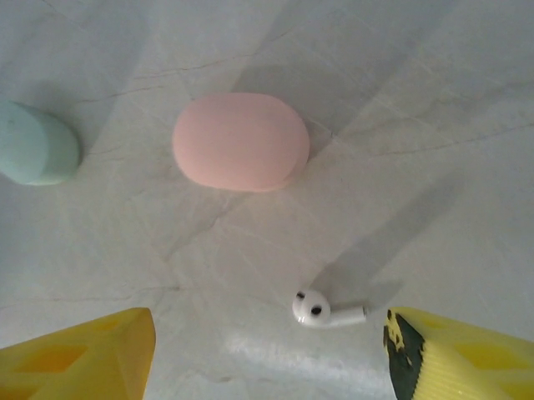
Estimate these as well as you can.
Judging by the image, how wide do you think the closed pink oval case at (240, 140) is? [millimetres] Number only.
=> 40
Okay, and how long is the closed pink oval case at (240, 140)? [millimetres] Number only.
=> 61
Camera distance of the pale marbled table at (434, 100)? [millimetres] Number only.
=> 131
Ranking the mint green case at (33, 144) and the closed pink oval case at (240, 140) by distance from the camera, which comes out farther?
=> mint green case
